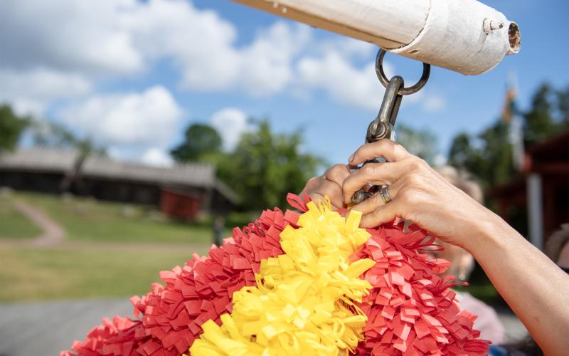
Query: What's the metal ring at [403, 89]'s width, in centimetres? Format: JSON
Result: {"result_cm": 4.3}
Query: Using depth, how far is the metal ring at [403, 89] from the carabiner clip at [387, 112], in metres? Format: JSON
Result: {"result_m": 0.023}
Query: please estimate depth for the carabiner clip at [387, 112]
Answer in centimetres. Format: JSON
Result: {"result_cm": 61.8}
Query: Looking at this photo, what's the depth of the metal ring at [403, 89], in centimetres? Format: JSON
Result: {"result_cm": 61.7}
